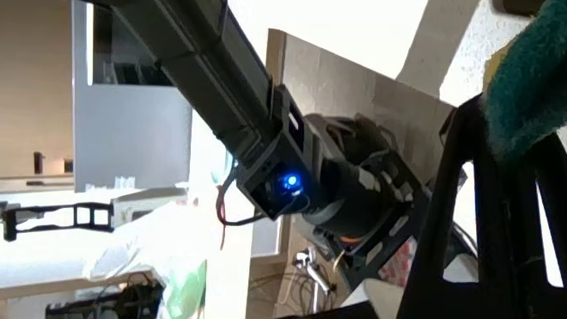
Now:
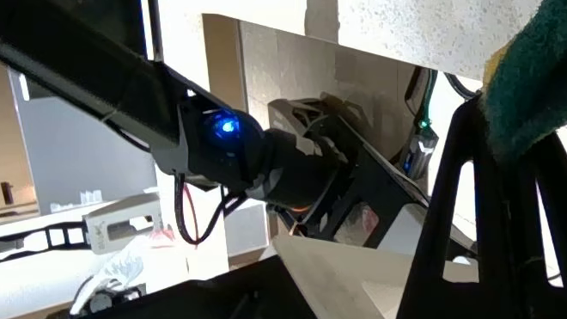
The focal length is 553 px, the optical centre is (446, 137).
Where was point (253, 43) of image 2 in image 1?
[295, 54]
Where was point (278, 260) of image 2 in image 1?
[369, 306]
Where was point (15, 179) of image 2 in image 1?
[49, 151]
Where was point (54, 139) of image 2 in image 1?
[102, 123]
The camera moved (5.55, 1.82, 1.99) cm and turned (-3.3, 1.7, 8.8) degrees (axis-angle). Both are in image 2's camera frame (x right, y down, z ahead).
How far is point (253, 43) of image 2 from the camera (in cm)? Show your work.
In image 1: (295, 54)
Lens distortion: small
With the camera's turn undone = (295, 54) rotated by (3.3, -1.7, -8.8) degrees = (262, 46)
Parallax in x = 262 − 253 = 9 px, too small to triangulate
Depth ≈ 326.3 cm
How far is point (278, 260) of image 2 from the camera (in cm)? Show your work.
In image 1: (369, 306)
Lens distortion: small
With the camera's turn undone = (369, 306) rotated by (3.3, -1.7, -8.8) degrees = (378, 283)
Parallax in x = 378 − 278 = 100 px
Pixels from centre = 378 − 446 = -68 px
Depth = (focal length × move right − pixels from centre × move ahead) / parallax = (553 × 5.55 − (-68) × 1.99) / 100 = (3069.15 − (-135.32)) / 100 = 3204.47 / 100 = 32.0 cm
